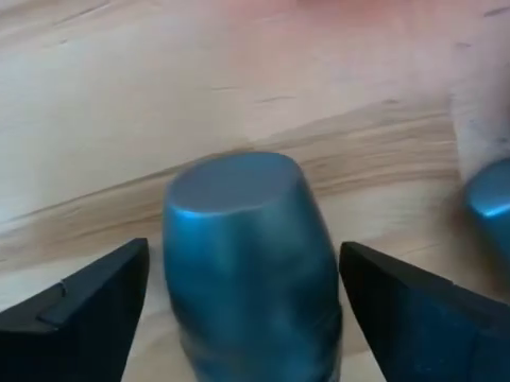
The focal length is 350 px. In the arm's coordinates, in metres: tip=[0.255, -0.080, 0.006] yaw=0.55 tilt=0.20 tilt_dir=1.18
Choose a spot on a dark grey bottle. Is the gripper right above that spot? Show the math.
Dark grey bottle: pixel (249, 265)
Where the gripper would land: (246, 253)
Gap right in the picture ≈ -0.004 m
Gap up in the picture ≈ 0.006 m (as if seen from straight overhead; perspective puts the point's pixel below the landing spot)
Picture right, in the arm's axes = (cos(yaw), sin(yaw)) = (cos(0.55), sin(0.55)) = (0.853, 0.523)
Picture up, in the arm's axes = (-sin(yaw), cos(yaw)) = (-0.523, 0.853)
Move = gap right * picture right + gap up * picture up = -0.004 * (0.853, 0.523) + 0.006 * (-0.523, 0.853) = (-0.007, 0.003) m
New position = tip + move = (0.255, -0.080) + (-0.007, 0.003) = (0.248, -0.077) m
Length of the move = sqrt((-0.007)^2 + 0.003^2) = 0.008 m
Lined up (within 0.02 m)? 0.008 < 0.02, so yes
